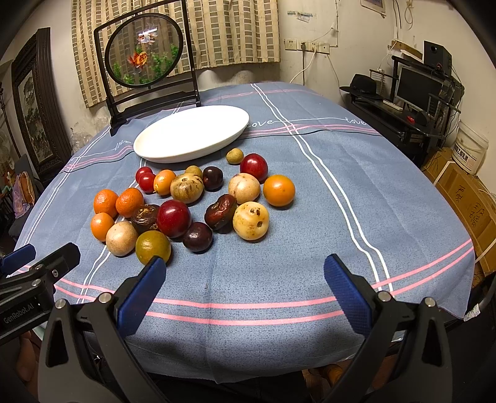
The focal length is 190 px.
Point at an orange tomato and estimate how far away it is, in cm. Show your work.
Position in the image: (279, 191)
Edge pixels: (263, 190), (295, 190)
Span in pixels = 295 - 263 = 32 px
Real span: about 3.7 cm
Depth = focal length * real span / span in pixels = 190 * 3.7 / 32 = 22.0 cm
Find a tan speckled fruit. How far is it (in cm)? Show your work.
Position in the image: (250, 220)
Edge pixels: (250, 201), (250, 240)
Span in pixels = 240 - 201 = 39 px
Real span: about 3.8 cm
Depth = focal length * real span / span in pixels = 190 * 3.8 / 39 = 18.5 cm
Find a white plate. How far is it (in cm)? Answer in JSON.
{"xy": [192, 133], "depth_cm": 40.2}
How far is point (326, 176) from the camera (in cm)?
25.7
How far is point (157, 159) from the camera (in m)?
0.293
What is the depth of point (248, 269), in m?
0.167
